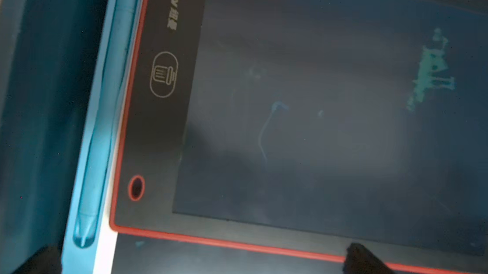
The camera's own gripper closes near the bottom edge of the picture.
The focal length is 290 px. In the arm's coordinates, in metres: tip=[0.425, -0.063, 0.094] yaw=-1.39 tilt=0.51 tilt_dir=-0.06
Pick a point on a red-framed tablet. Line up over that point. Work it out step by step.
Red-framed tablet: pixel (339, 96)
Where the gripper would land: (190, 207)
Error right in the image ≈ 0.078 m
Error up in the image ≈ 0.050 m
Image right, in the arm's axes = (cos(yaw), sin(yaw)) = (cos(-1.39), sin(-1.39)) = (0.180, -0.984)
Image up, in the arm's axes = (-sin(yaw), cos(yaw)) = (0.984, 0.180)
Move = error right × image right + error up × image up = 0.078 × (0.180, -0.984) + 0.050 × (0.984, 0.180) = (0.063, -0.068) m
Target = tip + move = (0.425, -0.063) + (0.063, -0.068) = (0.488, -0.131) m
Length of the move = √(0.063² + (-0.068)²) = 0.093 m
Lined up before the move (within 0.02 m)? 0.093 ≥ 0.02, so no
